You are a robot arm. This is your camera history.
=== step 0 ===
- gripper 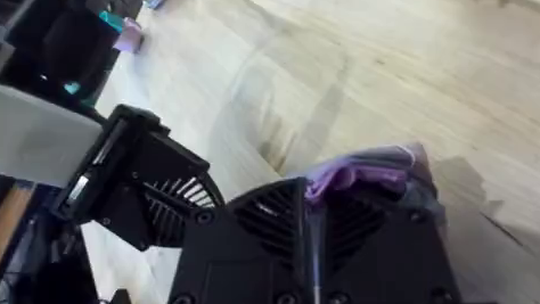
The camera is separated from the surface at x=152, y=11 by 820mm.
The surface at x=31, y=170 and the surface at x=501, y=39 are 350mm apart.
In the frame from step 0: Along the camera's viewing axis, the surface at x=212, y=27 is 618mm out.
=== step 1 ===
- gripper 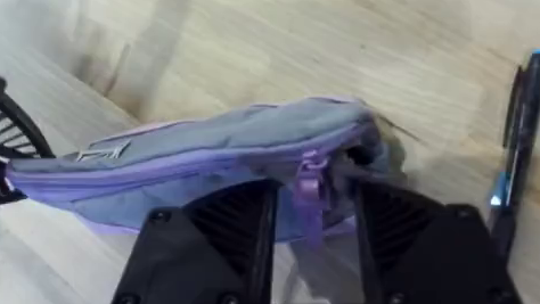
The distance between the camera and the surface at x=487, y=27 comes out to 237mm.
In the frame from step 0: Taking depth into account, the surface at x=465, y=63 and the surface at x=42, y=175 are 325mm apart.
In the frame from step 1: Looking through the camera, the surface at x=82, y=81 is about 353mm away.
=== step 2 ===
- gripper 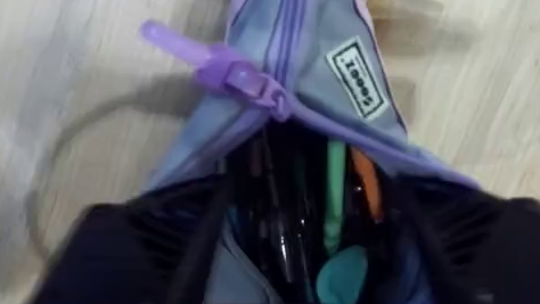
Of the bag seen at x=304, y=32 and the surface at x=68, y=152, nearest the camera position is the bag seen at x=304, y=32.
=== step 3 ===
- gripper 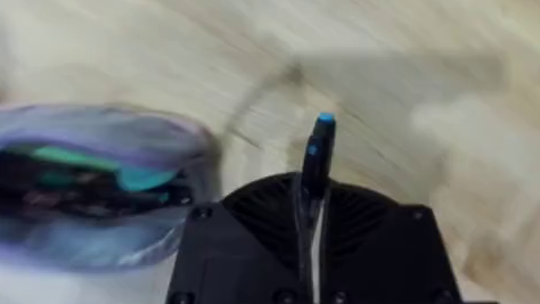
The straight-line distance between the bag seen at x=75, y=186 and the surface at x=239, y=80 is 146mm.
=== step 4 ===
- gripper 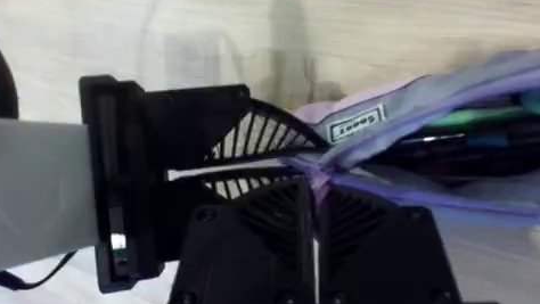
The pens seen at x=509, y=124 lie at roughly 246mm from the camera.
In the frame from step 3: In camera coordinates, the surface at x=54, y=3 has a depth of 336mm.
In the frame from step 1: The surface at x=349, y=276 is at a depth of 257mm.
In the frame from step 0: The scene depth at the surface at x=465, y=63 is 299mm.
